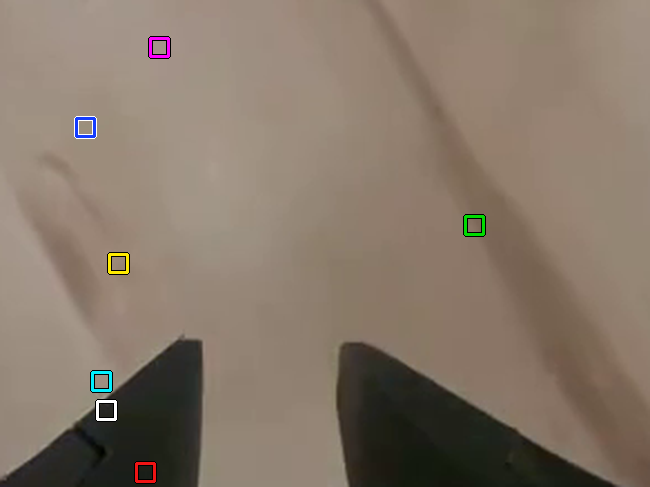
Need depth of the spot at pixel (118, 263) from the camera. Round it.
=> Around 16 centimeters.
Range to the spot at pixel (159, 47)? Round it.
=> Around 16 centimeters.
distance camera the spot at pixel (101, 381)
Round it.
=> Around 16 centimeters.
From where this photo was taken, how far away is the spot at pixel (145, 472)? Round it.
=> Around 6 centimeters.
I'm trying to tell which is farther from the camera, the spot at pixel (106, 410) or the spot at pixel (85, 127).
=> The spot at pixel (85, 127).
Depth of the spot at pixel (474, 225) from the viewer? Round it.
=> Around 15 centimeters.
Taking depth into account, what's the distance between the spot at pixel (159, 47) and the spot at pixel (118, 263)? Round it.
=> Around 5 centimeters.
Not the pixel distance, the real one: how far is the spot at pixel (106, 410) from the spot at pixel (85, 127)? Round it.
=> Around 10 centimeters.
